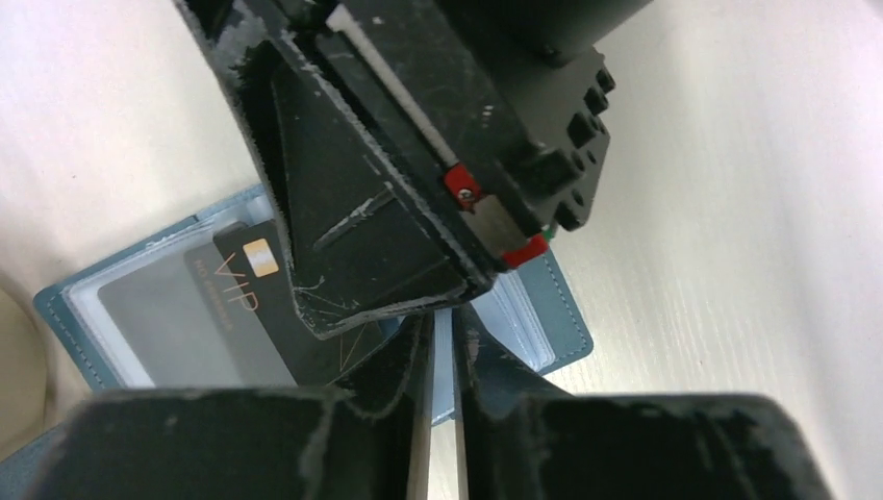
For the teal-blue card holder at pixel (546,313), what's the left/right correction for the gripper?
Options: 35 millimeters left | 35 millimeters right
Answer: 35 millimeters right
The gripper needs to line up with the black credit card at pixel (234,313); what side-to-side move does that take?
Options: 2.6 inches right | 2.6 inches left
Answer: 2.6 inches left
